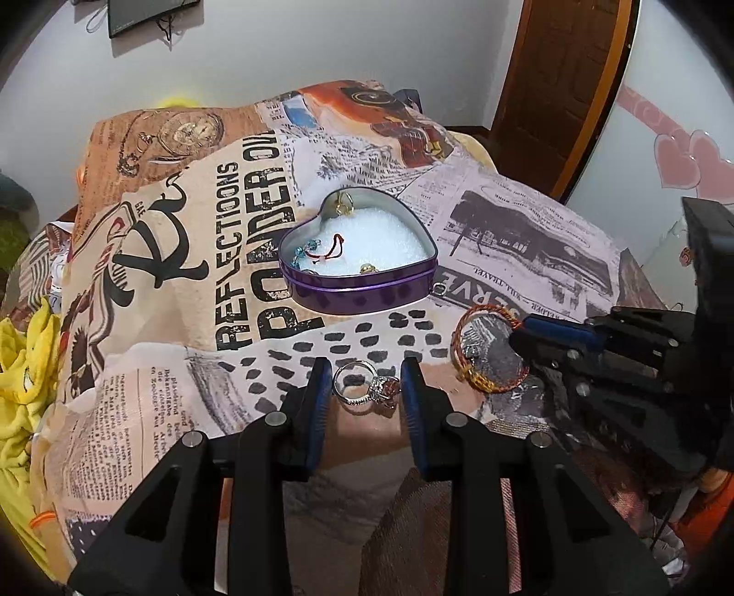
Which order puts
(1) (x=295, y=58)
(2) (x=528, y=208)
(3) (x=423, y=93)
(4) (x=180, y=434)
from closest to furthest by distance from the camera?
1. (4) (x=180, y=434)
2. (2) (x=528, y=208)
3. (1) (x=295, y=58)
4. (3) (x=423, y=93)

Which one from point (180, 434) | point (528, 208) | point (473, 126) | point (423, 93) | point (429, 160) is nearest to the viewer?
point (180, 434)

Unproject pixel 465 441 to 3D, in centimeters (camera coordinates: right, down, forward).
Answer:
(2.6, 3.8, 6.4)

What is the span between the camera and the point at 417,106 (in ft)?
3.86

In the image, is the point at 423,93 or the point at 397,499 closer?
the point at 397,499

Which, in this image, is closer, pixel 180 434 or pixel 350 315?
pixel 180 434

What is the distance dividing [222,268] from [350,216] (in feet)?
0.35

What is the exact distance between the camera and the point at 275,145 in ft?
0.92

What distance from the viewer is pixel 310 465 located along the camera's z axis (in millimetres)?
67

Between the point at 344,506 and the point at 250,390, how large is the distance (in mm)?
73

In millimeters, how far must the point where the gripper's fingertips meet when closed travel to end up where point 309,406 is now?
49

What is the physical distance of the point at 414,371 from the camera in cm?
10.4

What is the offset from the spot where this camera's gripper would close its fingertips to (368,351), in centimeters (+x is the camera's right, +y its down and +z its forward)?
(0.0, -0.2, 3.2)

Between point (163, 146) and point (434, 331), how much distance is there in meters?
0.50

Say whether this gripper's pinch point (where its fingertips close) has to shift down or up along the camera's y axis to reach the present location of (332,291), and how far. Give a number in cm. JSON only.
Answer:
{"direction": "up", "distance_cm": 3.7}

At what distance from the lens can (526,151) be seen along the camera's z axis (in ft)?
5.16

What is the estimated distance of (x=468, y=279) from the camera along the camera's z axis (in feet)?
0.63

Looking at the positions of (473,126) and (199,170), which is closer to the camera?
(199,170)

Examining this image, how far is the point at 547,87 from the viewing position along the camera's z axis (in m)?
1.16

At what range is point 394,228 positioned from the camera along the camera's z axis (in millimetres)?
196

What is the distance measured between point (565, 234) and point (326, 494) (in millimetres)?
292

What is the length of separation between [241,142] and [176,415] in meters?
0.30

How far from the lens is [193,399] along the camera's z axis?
0.11m

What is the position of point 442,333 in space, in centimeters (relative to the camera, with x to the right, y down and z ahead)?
(4.5, 2.3, 16.7)

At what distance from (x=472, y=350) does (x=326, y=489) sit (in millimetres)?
113

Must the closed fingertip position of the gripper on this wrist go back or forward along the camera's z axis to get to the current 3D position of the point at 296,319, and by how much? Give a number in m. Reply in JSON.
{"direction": "forward", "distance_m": 0.045}

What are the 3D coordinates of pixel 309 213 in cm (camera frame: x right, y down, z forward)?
(-4.8, -6.7, 22.0)
